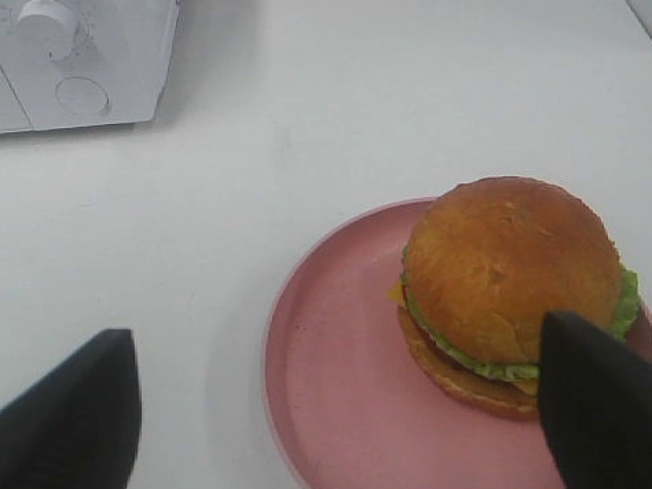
* **the point at (101, 69) camera distance (cm):** 48
* **the point at (473, 317) camera distance (cm):** 32
* **the point at (410, 485) camera distance (cm):** 33
* **the point at (392, 24) camera distance (cm):** 60
* **the point at (633, 43) camera distance (cm):** 55
* **the point at (515, 152) camera distance (cm):** 48
* **true distance the point at (410, 485) to the point at (633, 43) (cm):** 41
* **range to the point at (546, 57) (cm):** 55
